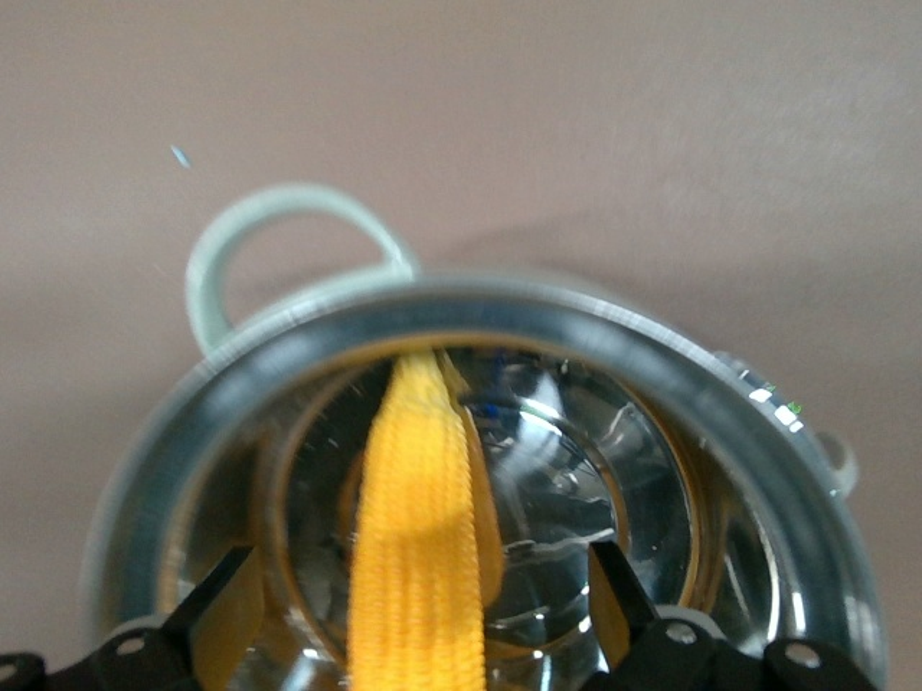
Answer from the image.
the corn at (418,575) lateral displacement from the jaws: left 0.4 centimeters
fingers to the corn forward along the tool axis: 0.8 centimeters
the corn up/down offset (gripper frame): down 1.2 centimeters
